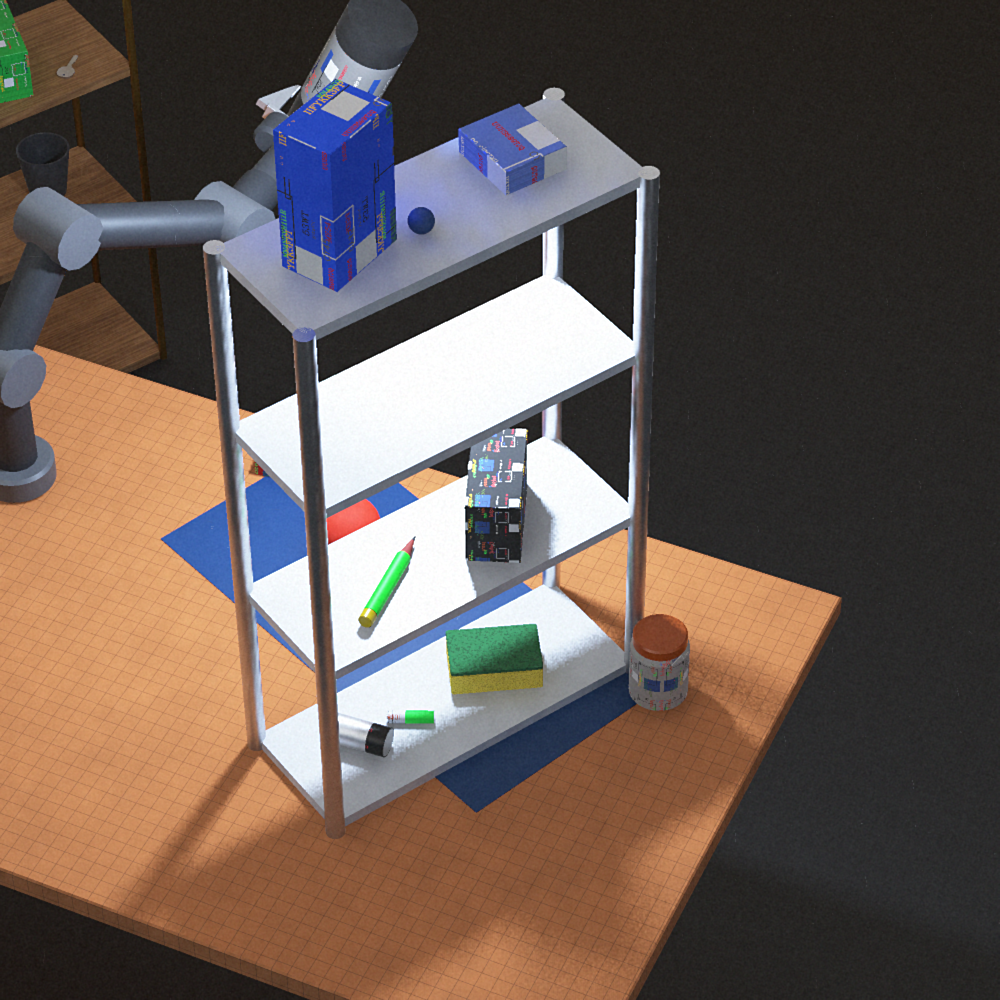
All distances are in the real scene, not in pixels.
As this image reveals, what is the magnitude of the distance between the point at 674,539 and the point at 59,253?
126.9 cm

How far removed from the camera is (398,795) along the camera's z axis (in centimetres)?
349.6

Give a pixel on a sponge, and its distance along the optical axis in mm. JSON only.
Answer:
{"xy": [494, 658], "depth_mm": 3573}

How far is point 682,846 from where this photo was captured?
3448 millimetres

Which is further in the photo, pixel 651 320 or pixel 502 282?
pixel 502 282

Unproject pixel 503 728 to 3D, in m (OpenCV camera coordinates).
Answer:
(0.004, 0.245, 3.549)

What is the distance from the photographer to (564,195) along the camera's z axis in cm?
312.0

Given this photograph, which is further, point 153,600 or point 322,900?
point 153,600

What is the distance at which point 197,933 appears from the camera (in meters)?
3.370

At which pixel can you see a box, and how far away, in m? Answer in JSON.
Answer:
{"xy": [512, 149], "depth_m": 3.124}

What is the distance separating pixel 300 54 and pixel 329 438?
2.338 metres

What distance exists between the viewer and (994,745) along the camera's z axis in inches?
171.61

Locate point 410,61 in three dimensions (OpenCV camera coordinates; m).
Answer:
(-0.147, -0.718, 5.432)

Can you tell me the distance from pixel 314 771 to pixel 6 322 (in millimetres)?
627

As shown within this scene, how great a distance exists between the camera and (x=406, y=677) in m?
3.603

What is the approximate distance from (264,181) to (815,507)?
1.177 m

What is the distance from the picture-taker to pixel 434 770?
11.514 ft

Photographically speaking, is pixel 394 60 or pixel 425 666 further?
pixel 394 60

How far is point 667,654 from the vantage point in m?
3.517
